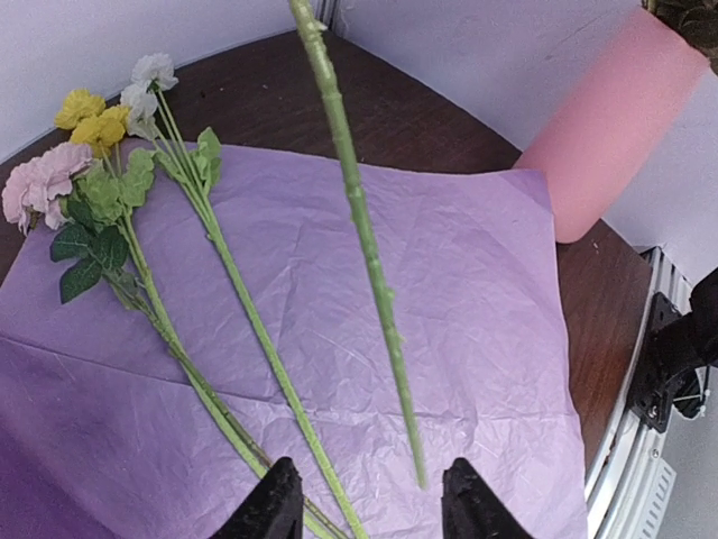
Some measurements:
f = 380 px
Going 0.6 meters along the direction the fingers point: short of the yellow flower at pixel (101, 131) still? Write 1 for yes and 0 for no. 0
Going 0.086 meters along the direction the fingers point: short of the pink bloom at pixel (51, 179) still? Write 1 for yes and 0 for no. 1
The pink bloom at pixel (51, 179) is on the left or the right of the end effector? left
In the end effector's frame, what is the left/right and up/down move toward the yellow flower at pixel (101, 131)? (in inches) left 11.6 inches; up 4.0 inches
